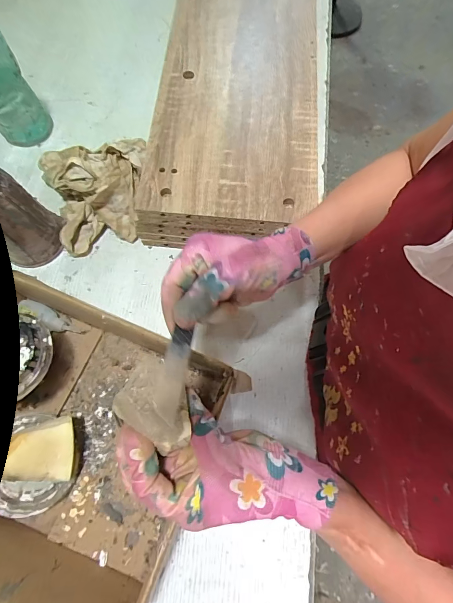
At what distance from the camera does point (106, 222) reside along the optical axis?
492mm

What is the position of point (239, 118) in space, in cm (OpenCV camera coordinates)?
(1.9, -26.3, 47.5)

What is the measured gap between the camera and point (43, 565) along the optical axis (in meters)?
0.320

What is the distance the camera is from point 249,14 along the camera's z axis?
1.765 feet

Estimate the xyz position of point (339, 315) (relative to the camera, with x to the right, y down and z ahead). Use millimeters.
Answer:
(110, 14, 323)

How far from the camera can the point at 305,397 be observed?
1.450ft

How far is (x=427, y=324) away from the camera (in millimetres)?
192

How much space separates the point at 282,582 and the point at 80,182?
0.570 m

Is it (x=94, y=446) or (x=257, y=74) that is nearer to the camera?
(x=94, y=446)

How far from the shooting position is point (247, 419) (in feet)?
1.407

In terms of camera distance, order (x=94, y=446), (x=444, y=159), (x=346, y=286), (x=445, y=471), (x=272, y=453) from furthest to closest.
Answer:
(x=94, y=446) > (x=346, y=286) > (x=272, y=453) > (x=444, y=159) > (x=445, y=471)

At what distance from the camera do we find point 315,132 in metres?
0.473

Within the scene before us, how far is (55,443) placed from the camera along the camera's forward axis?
0.364 m

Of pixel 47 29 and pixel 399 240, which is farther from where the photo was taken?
pixel 47 29

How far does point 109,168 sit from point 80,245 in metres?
0.120

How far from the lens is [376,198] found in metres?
0.319

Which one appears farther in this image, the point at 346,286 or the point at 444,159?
the point at 346,286

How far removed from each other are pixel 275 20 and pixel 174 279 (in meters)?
0.550

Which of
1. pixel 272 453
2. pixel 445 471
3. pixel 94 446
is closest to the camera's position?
pixel 445 471

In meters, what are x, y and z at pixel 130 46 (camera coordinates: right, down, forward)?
(-0.188, -0.500, 0.648)

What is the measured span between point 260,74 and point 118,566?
2.216 feet

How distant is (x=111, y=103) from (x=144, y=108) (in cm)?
6.6

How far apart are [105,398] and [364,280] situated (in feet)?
1.125
